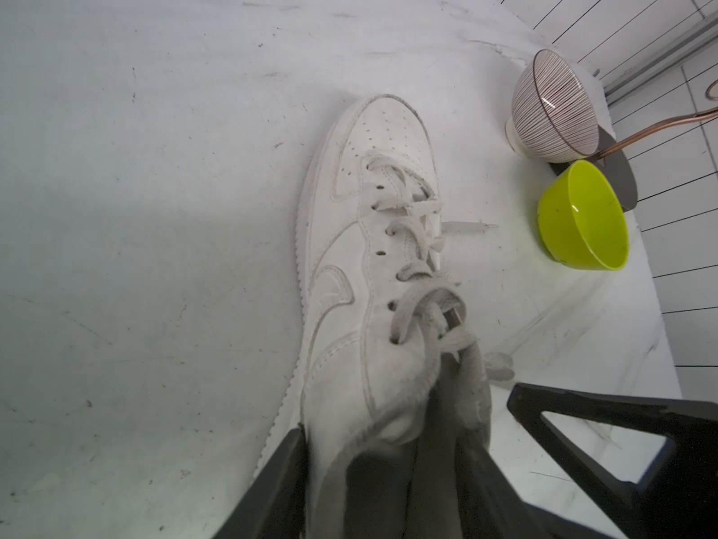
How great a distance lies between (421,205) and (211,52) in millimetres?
165

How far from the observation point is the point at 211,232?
170mm

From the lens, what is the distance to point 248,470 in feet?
0.504

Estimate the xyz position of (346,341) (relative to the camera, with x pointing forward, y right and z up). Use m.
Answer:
(0.088, -0.003, -0.020)

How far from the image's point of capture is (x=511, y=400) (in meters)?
0.149

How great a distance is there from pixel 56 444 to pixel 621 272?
1.871 feet

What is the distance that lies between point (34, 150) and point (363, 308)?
0.168 meters

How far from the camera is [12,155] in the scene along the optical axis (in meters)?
0.140

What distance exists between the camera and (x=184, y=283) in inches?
6.26

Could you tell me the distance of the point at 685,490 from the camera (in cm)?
11.3

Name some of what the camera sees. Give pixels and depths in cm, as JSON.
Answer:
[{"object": "raised tongue", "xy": [437, 325], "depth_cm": 8.4}]

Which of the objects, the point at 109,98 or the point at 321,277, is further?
the point at 109,98

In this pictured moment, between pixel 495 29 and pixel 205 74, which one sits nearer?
pixel 205 74

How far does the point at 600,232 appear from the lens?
1.103ft

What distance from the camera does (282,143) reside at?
203 millimetres

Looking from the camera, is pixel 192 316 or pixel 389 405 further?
pixel 192 316

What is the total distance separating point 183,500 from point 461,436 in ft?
0.447

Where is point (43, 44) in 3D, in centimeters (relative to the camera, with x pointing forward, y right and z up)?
(15.4, -15.3, 10.2)
